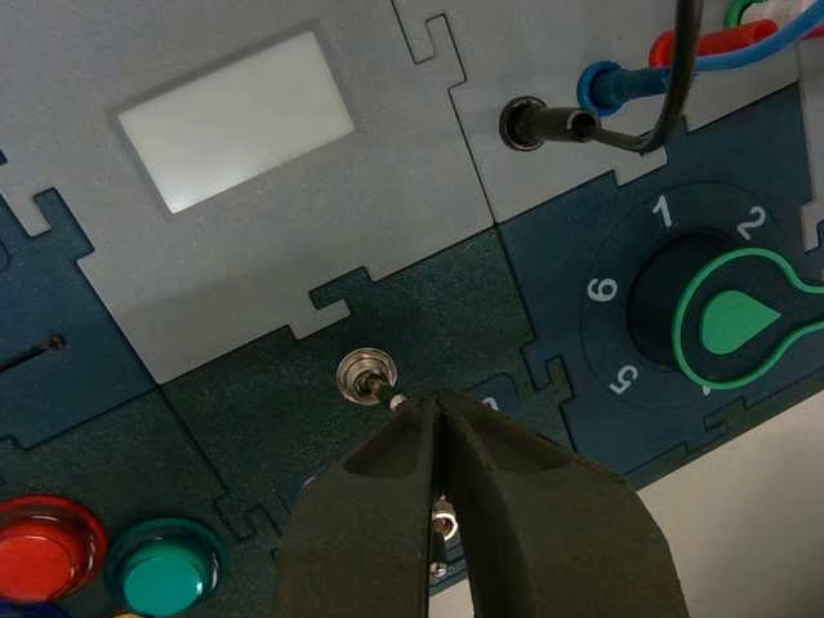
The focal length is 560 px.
Between the green-pointer knob and the white display, the one closer to the camera is the white display.
The maximum extent of the white display is roughly forty-nine millimetres.
Between the green-pointer knob at (745, 323) and the top switch at (362, 377), the distance is one hundred nine millimetres.
Measured from the camera, the top switch is one hundred fifty-six millimetres away.
